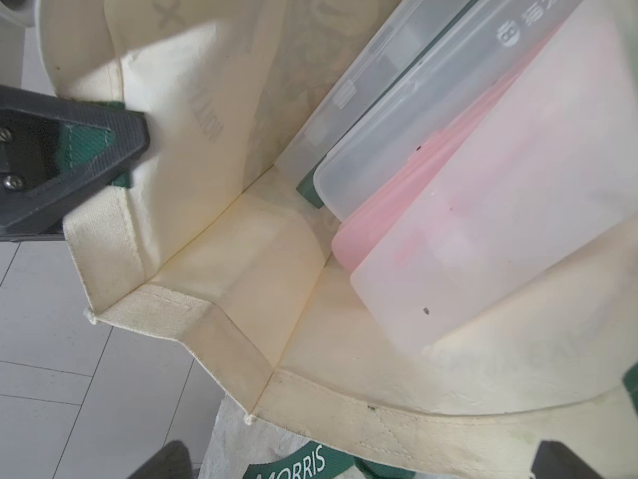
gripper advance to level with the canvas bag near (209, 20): 0.137m
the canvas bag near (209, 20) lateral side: Left
